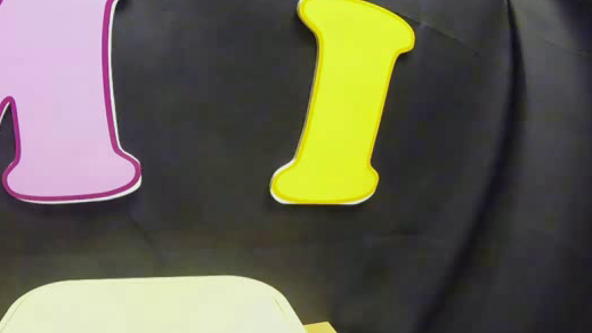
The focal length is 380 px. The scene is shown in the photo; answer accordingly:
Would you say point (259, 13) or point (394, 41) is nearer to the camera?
point (259, 13)

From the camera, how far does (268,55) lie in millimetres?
377

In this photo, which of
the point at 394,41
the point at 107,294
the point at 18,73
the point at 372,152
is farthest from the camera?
the point at 372,152

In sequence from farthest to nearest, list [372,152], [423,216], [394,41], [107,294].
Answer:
1. [423,216]
2. [372,152]
3. [394,41]
4. [107,294]

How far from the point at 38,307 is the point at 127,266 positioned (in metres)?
0.21

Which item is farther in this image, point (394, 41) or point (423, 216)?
point (423, 216)

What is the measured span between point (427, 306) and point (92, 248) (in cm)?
61.8

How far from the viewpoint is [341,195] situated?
18.98 inches

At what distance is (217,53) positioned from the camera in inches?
13.93

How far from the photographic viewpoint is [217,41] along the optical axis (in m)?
0.35

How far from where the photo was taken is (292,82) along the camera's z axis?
0.40 metres

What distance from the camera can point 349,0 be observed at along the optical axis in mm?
391

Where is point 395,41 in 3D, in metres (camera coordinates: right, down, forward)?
(0.138, -0.181, 0.433)

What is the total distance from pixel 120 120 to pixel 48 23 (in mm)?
136

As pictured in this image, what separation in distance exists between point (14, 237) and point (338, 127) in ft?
1.32

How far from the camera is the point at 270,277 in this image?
19.45 inches

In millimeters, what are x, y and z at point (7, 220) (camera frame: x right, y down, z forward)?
(-304, 53, 302)

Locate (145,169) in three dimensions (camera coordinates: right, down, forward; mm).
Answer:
(-154, 0, 360)

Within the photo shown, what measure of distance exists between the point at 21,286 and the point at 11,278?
0.74 inches

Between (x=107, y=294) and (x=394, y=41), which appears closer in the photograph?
(x=107, y=294)

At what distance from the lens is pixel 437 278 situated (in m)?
0.64

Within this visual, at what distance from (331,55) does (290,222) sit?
23.8 centimetres

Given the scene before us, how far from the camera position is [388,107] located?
46.4 centimetres
